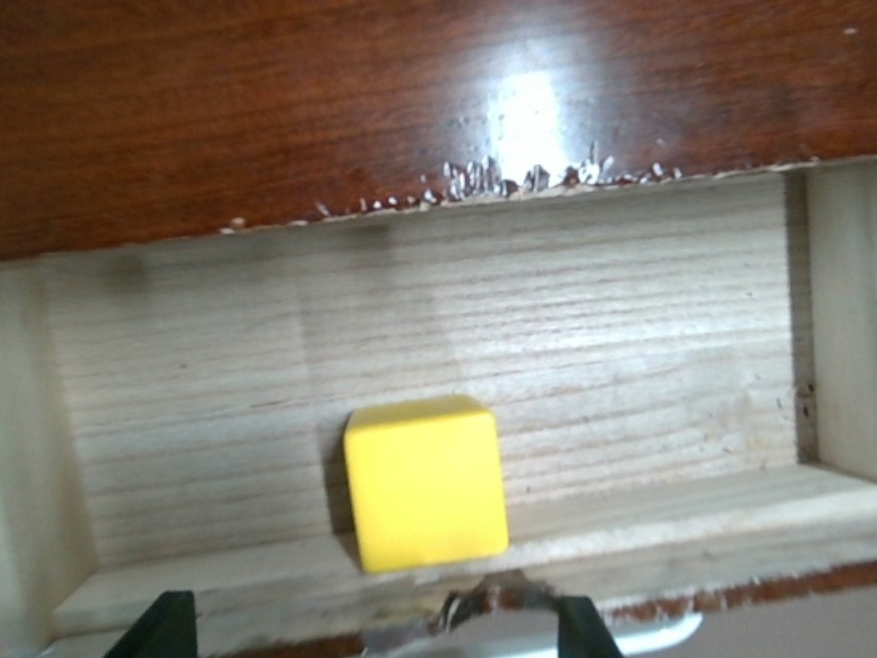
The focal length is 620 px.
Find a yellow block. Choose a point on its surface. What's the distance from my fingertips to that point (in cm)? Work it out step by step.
Where the fingertips would meet: pixel (383, 610), depth ≈ 16.4 cm
Yellow block: pixel (422, 459), depth ≈ 20.7 cm
Forward = object depth - fingertip depth = 20.7 - 16.4 = 4.3 cm
Right of the fingertips ≈ 1.0 cm
Down from the fingertips ≈ -3.5 cm
Distance = √(forward² + right² + down²) = √(4.3² + 1.0² + (-3.5)²) = 5.6 cm
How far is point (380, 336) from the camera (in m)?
0.245
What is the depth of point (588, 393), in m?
0.254
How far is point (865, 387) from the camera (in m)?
0.236
